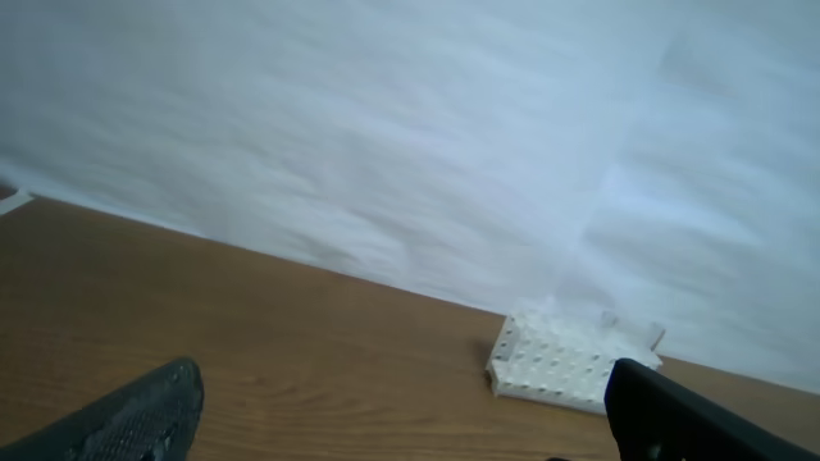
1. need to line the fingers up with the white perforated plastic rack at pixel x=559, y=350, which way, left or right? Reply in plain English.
In the photo, the white perforated plastic rack at pixel x=559, y=350 is found to the right of the gripper.
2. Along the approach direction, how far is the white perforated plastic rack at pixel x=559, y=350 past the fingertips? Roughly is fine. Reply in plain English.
Only counting the approach direction, the white perforated plastic rack at pixel x=559, y=350 is forward of the fingertip plane by 30 cm.
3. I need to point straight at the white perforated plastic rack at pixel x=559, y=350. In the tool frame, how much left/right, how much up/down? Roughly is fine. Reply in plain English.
To center the white perforated plastic rack at pixel x=559, y=350 on the tool axis, the gripper moves 16 cm right and 26 cm down.
